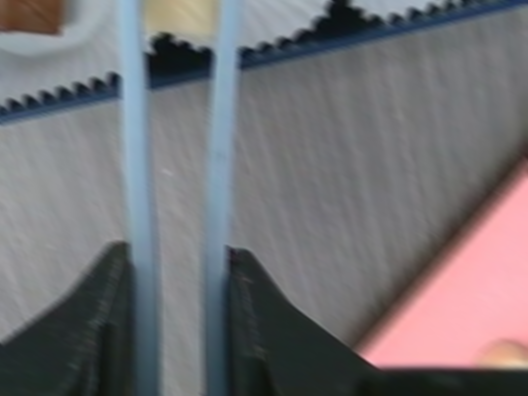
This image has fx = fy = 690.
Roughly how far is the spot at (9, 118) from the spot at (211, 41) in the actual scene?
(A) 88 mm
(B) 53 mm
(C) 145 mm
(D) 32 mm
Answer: B
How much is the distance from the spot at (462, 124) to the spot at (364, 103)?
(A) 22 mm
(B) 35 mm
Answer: B
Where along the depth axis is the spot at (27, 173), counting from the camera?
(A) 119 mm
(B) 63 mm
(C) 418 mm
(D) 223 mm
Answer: D
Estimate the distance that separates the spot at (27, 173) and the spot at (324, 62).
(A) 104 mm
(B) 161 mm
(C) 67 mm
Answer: A
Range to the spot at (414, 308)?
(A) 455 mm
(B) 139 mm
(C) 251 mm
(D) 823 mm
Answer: C
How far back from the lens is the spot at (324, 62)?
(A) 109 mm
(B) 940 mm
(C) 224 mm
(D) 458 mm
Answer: C
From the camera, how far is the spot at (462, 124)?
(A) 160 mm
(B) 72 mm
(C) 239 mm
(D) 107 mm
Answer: C
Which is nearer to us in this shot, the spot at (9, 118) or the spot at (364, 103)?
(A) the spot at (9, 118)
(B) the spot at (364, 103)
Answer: A
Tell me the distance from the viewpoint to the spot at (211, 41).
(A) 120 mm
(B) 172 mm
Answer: B
